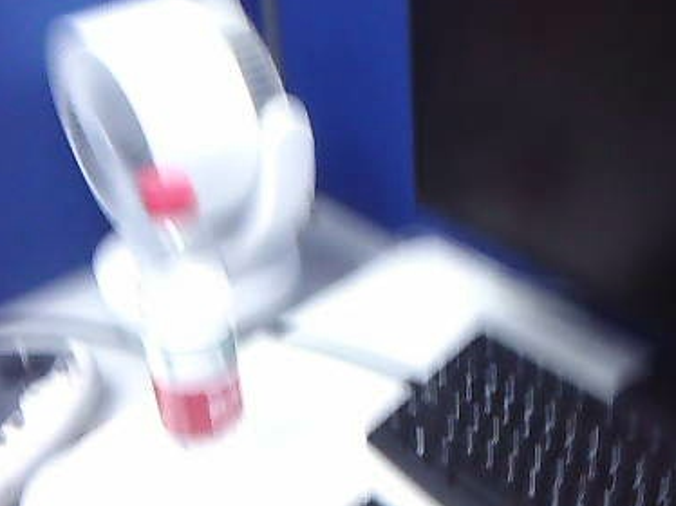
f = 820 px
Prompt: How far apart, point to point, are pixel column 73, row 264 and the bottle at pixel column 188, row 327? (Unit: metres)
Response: 0.383

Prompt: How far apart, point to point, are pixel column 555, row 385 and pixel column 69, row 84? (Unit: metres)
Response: 0.477

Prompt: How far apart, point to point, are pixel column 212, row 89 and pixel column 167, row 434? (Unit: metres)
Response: 0.284

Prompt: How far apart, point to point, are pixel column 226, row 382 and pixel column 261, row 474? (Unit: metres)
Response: 0.085

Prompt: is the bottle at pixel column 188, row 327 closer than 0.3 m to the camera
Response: No.

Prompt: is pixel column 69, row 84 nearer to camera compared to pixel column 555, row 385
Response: No.

